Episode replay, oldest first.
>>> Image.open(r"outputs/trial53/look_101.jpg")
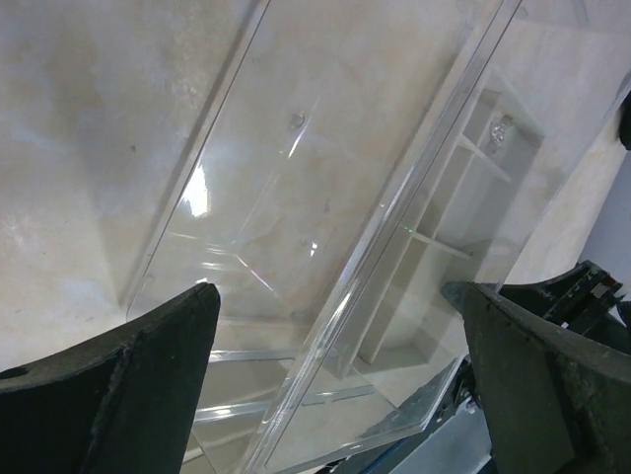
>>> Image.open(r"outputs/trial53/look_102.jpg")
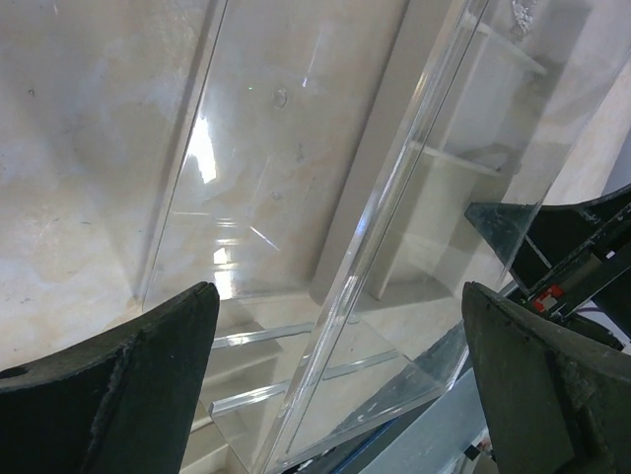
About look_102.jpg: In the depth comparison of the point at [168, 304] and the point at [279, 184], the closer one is the point at [168, 304].
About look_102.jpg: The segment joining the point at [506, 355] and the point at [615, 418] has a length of 42 mm.
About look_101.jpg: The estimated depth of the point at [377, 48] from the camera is 225 mm.
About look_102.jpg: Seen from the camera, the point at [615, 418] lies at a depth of 64 mm.
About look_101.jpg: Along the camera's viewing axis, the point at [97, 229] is 178 mm out.
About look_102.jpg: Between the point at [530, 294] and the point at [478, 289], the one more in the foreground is the point at [478, 289].
